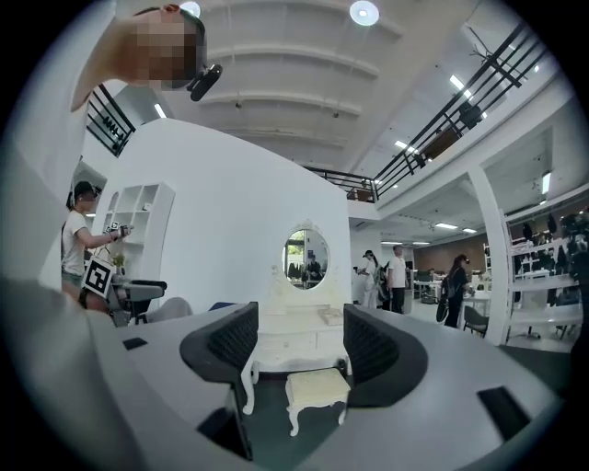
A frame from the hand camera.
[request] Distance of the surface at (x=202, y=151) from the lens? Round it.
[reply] It's 139 cm away.
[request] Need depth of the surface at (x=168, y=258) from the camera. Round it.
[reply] The depth is 109 cm.
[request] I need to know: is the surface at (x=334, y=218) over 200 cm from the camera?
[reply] No.
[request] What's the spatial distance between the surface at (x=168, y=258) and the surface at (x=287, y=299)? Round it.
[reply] Estimated: 126 cm.
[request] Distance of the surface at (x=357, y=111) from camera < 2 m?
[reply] No.
